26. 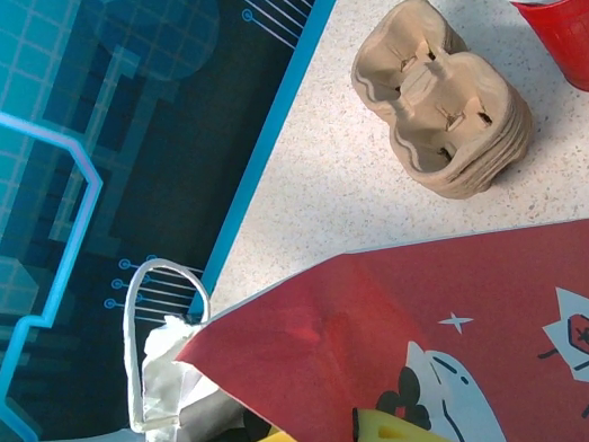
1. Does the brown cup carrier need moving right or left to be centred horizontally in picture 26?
Left.
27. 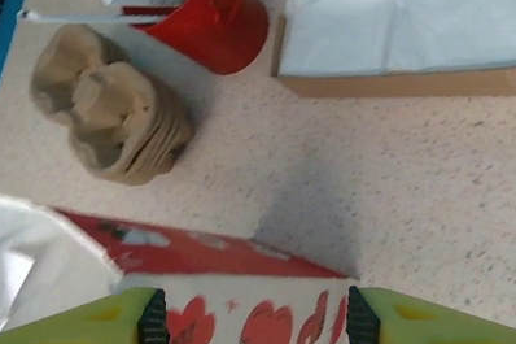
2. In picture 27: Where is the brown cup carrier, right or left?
Left.
